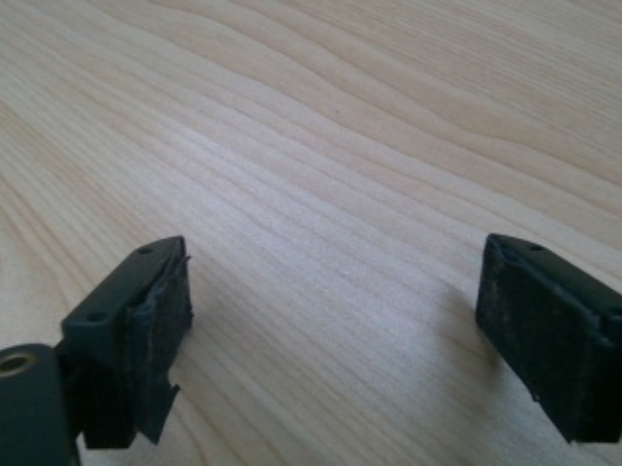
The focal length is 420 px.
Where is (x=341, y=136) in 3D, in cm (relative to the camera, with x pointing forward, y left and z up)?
(13.4, -0.9, 3.0)

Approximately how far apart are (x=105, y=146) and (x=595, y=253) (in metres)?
0.146

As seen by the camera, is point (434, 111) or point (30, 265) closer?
point (30, 265)

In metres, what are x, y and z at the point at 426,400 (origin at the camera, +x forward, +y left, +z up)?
(0.097, -0.026, -0.038)

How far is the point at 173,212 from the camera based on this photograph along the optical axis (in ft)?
0.388

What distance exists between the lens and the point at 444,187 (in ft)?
0.412

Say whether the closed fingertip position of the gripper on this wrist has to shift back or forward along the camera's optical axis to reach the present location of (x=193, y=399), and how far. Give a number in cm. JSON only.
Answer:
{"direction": "back", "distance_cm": 1.8}

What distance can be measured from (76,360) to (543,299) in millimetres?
74

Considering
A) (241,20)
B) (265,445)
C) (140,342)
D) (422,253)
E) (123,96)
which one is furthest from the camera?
(241,20)

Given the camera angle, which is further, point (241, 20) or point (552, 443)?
point (241, 20)

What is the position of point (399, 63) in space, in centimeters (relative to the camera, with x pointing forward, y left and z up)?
(15.2, -3.2, 6.1)

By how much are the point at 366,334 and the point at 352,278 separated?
0.59 inches

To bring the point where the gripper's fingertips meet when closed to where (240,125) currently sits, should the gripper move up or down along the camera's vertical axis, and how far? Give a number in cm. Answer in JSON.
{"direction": "up", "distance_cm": 4.1}

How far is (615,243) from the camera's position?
0.119m

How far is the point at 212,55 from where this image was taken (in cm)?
15.1

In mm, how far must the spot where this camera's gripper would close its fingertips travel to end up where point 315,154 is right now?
35

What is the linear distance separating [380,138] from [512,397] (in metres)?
0.080

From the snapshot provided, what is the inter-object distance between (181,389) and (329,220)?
0.188ft

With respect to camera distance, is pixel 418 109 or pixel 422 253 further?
pixel 418 109

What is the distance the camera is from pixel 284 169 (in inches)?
4.99

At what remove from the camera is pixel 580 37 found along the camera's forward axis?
16.2 centimetres

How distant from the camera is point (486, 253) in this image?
8.8cm

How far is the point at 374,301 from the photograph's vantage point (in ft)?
0.354

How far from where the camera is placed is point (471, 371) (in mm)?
101

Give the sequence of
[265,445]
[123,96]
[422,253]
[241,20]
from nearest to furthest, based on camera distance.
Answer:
[265,445] → [422,253] → [123,96] → [241,20]

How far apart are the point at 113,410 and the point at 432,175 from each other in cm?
10.3

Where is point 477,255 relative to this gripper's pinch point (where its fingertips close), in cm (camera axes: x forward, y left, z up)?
(0.3, -3.9, 0.0)
